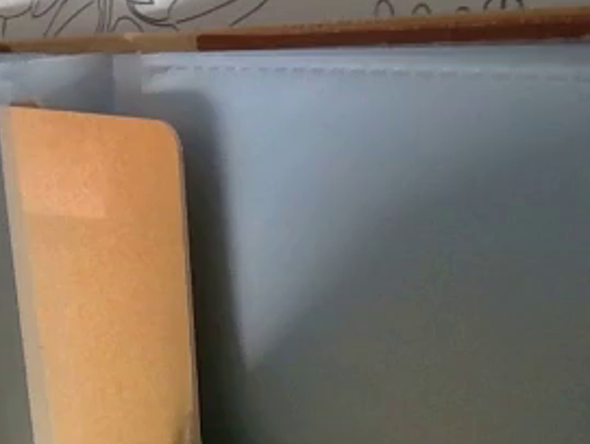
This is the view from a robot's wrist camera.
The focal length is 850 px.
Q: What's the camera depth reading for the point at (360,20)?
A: It's about 0.086 m away.
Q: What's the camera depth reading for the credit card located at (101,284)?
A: It's about 0.097 m away.
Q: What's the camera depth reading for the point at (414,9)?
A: It's about 0.082 m away.
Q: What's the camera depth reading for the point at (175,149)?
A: It's about 0.084 m away.
